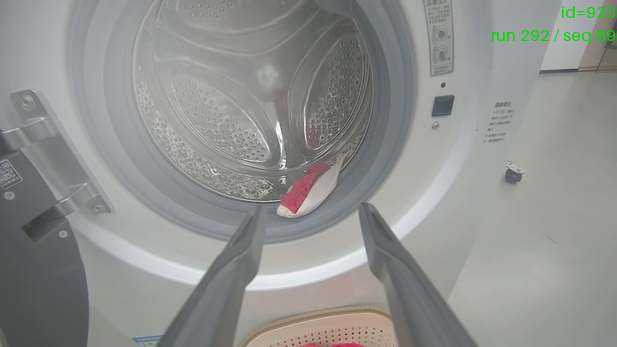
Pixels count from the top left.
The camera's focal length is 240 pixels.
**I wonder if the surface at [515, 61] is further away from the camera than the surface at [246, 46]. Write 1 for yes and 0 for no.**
0

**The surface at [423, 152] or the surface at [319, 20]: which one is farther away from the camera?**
surface at [319, 20]

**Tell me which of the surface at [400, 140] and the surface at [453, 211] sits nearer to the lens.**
surface at [400, 140]

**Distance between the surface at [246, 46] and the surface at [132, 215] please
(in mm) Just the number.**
397

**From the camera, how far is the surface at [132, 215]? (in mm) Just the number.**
291

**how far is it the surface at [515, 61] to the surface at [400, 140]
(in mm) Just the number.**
127

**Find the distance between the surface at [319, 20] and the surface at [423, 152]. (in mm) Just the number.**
379

